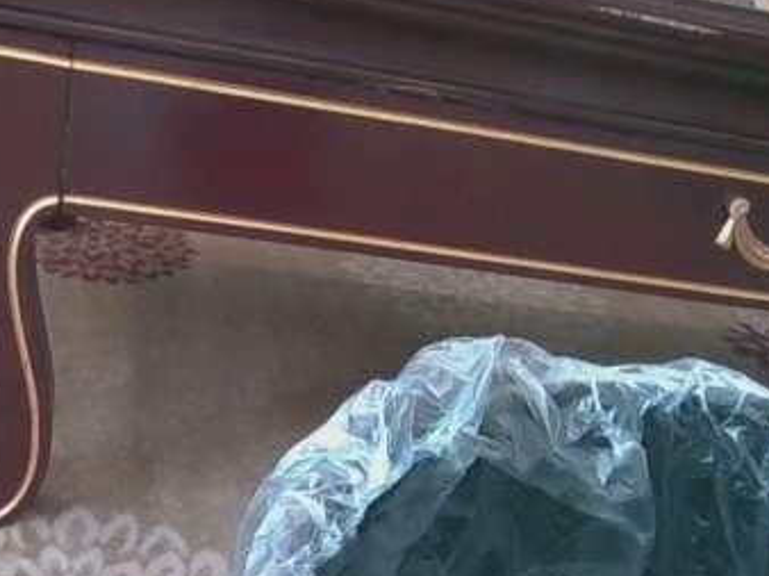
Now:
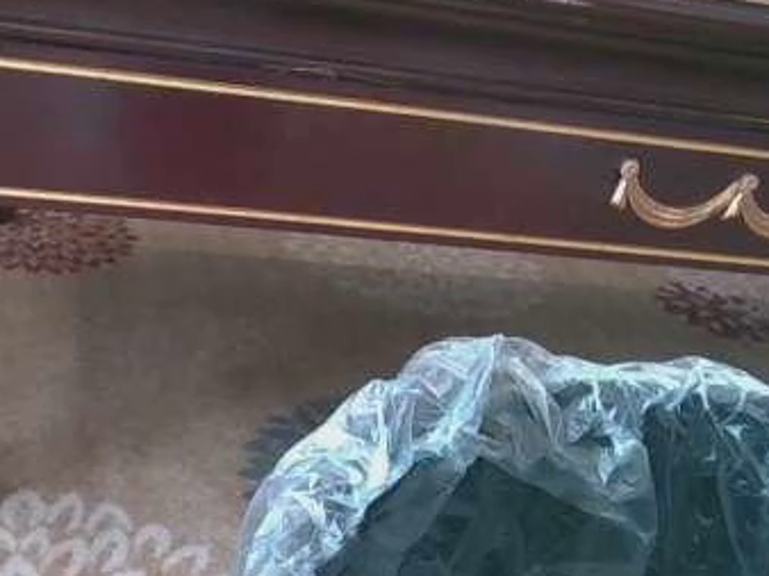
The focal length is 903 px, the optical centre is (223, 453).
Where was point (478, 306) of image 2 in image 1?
[543, 338]
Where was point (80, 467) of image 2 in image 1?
[135, 487]
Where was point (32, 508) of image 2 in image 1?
[86, 527]
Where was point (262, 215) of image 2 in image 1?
[350, 237]
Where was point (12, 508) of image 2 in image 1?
[65, 526]
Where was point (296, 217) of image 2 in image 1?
[385, 242]
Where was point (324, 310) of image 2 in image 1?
[385, 335]
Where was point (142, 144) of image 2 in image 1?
[231, 158]
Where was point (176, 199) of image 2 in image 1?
[261, 217]
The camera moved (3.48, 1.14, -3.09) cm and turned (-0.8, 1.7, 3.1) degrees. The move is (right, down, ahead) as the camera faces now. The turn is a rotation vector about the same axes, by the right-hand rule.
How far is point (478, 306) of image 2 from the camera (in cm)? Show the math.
In image 1: (543, 338)
Lens distortion: small
Corrected for the turn = (543, 338) rotated by (0.8, -1.7, -3.1) degrees = (507, 310)
Shift in x = 507 - 478 = 29 px
Pixels from centre = 507 - 223 = 284 px
Depth = (focal length * move right - pixels from centre * move ahead) / shift = (903 * 3.48 - 284 * (-3.09)) / 29 = (3142.44 - (-877.56)) / 29 = 4020 / 29 = 138.6 cm
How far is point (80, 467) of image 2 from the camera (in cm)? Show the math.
In image 1: (135, 487)
Lens distortion: small
Corrected for the turn = (135, 487) rotated by (0.8, -1.7, -3.1) degrees = (110, 480)
Shift in x = 110 - 80 = 30 px
Pixels from centre = 110 - 223 = -113 px
Depth = (focal length * move right - pixels from centre * move ahead) / shift = (903 * 3.48 - (-113) * (-3.09)) / 30 = (3142.44 - 349.17) / 30 = 2793.27 / 30 = 93.1 cm
